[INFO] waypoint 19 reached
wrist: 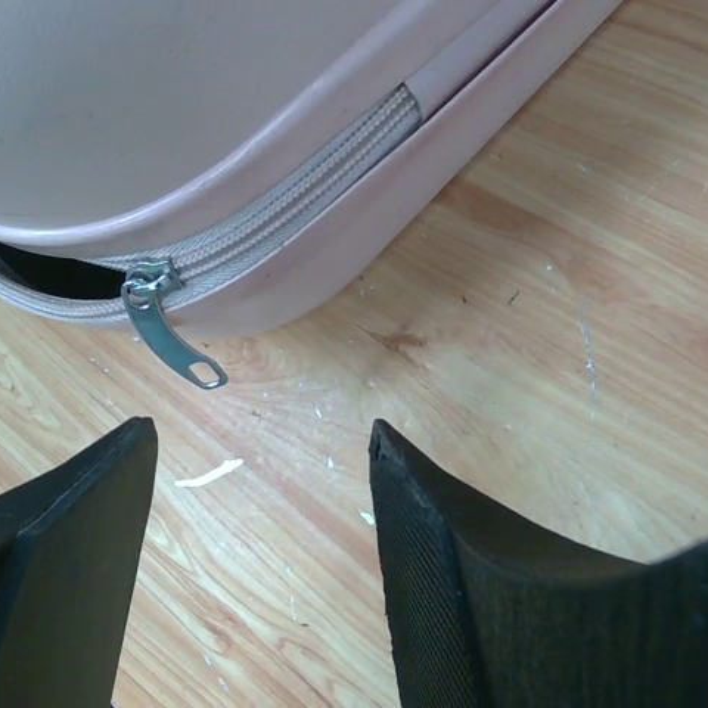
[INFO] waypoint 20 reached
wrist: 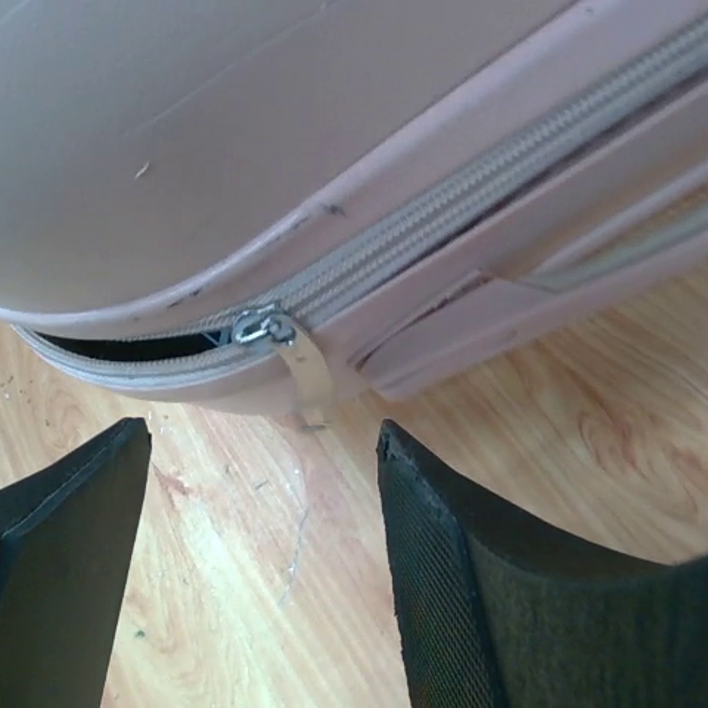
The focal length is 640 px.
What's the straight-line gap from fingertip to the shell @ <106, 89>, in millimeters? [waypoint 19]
Roughly 80 mm.
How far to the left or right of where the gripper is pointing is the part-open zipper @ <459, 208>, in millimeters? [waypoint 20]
Right by 37 mm.
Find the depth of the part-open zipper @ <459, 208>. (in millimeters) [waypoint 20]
Roughly 111 mm.
